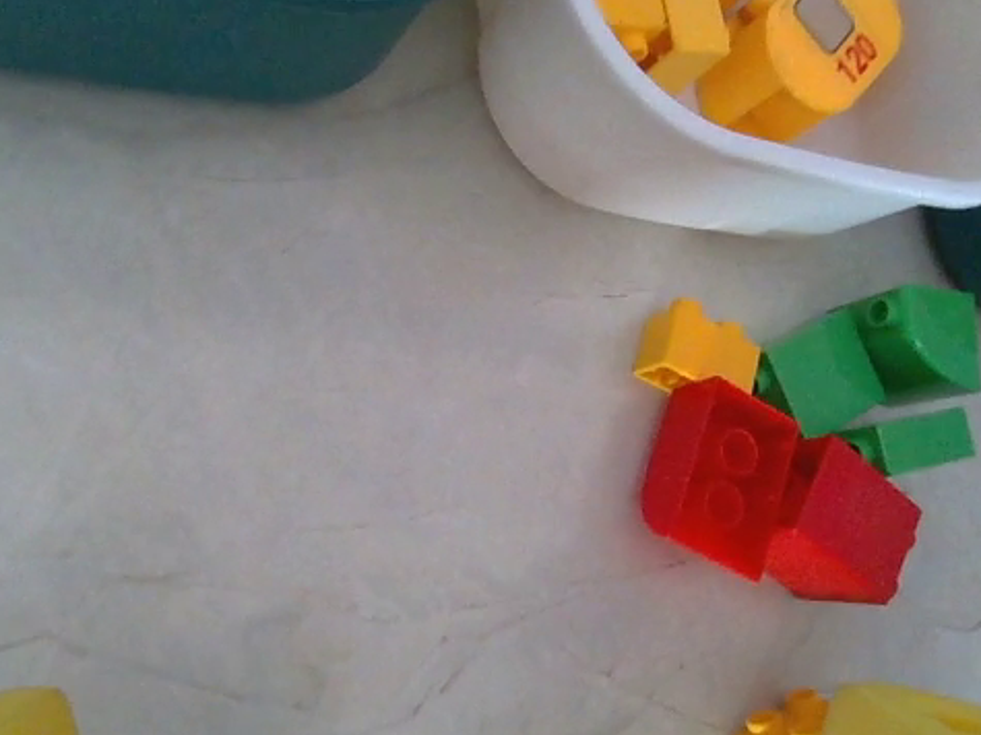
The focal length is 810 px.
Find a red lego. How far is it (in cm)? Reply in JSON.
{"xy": [717, 467], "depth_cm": 21.8}
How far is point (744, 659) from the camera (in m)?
0.24
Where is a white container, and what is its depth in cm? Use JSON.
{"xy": [953, 126], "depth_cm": 24.2}
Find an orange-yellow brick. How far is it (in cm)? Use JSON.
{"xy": [686, 347], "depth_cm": 22.9}
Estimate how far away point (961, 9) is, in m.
0.25
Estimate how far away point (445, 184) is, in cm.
22.4
